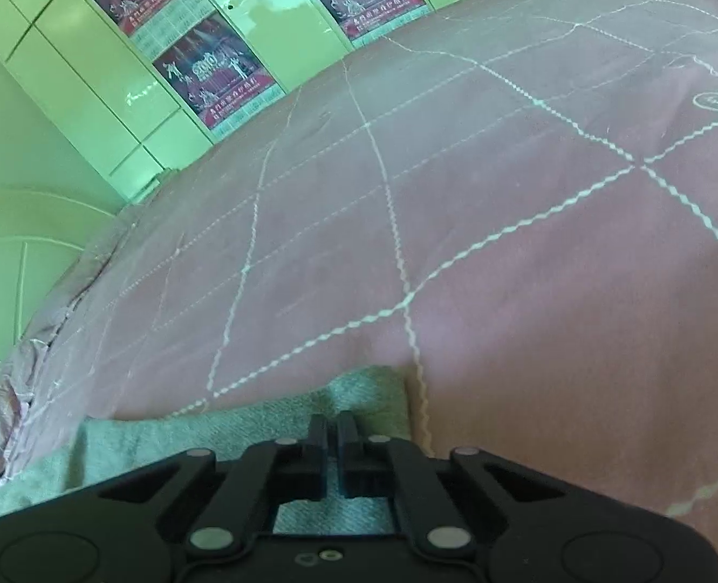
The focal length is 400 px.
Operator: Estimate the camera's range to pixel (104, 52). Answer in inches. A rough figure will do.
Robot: The depth is 52 inches.
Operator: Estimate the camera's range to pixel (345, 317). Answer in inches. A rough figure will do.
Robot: Pixel (345, 317) sits about 9 inches away.
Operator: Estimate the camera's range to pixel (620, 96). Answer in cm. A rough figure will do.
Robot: Pixel (620, 96) sits about 22 centimetres away.
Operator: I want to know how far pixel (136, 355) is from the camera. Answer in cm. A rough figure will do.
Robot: I'd say 37 centimetres.
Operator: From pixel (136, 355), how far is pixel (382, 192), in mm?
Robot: It's about 296 millimetres.
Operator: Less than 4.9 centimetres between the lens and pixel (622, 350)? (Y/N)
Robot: N
